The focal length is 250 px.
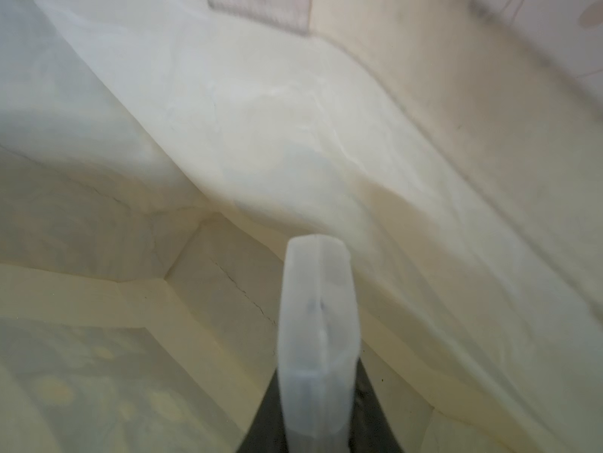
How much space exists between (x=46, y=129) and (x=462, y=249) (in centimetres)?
20.8

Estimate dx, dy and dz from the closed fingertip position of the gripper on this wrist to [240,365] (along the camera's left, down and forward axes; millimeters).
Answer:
(73, 92, 188)

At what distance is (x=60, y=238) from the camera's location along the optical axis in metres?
0.192

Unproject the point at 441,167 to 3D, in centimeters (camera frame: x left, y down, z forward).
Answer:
(-4.3, -1.7, 7.5)

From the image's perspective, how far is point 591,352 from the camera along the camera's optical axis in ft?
0.205

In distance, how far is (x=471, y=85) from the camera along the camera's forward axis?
6.0 cm

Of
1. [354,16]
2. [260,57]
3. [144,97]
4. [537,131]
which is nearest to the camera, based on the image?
[537,131]

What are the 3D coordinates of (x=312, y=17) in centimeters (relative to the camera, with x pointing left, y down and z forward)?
(-0.4, -6.2, 8.0)

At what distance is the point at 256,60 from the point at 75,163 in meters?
0.144

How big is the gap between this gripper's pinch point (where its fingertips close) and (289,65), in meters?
0.108

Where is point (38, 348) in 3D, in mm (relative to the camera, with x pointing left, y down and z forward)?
(127, 55, 133)

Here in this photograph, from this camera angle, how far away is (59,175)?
0.569ft

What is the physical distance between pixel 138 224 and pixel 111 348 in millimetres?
113

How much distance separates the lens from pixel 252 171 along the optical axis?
0.162m

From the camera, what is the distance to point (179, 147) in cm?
16.8

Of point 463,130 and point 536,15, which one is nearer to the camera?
point 463,130

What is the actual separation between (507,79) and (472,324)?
0.094 m

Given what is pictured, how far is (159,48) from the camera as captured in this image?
10.6cm

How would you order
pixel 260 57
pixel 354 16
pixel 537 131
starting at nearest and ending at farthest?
pixel 537 131 → pixel 354 16 → pixel 260 57

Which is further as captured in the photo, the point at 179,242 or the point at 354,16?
the point at 179,242

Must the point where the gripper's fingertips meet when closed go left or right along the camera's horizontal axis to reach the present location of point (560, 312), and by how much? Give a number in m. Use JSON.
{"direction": "right", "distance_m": 0.065}

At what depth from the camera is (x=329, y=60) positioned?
88 millimetres

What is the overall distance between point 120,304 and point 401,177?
0.843 feet

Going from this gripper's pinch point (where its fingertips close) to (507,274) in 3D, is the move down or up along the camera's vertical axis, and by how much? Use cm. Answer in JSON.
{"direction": "up", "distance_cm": 3.6}

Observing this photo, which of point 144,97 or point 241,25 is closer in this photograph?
point 241,25

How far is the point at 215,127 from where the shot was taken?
5.40 inches

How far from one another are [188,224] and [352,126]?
0.263 m
